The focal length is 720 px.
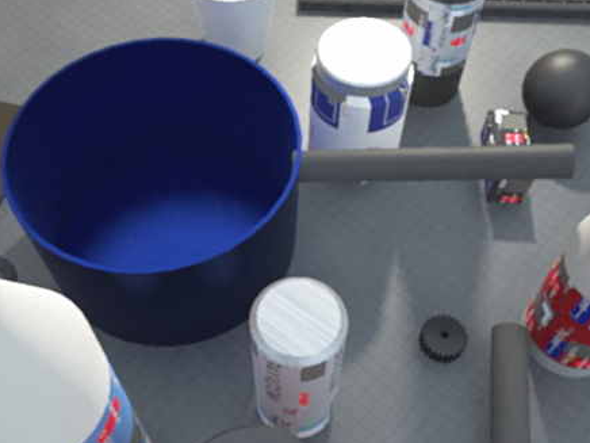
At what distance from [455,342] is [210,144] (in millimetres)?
262

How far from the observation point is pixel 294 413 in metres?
0.440

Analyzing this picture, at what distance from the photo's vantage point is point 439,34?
0.579 m

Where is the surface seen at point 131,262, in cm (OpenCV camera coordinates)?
(-12.6, 3.1, 55.4)

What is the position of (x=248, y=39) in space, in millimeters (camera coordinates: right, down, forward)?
(-42, -163, 649)

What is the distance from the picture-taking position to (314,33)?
0.701 meters

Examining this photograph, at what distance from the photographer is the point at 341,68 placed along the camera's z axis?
1.678 feet

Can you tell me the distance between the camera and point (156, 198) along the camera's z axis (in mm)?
587

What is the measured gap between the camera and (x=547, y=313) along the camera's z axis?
0.482 metres

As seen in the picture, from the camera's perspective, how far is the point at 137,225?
0.573 m

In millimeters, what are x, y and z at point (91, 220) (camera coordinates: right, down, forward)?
(-164, -1, 575)

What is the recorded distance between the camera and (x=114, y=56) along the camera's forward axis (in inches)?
20.94

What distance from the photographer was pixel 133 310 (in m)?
0.469
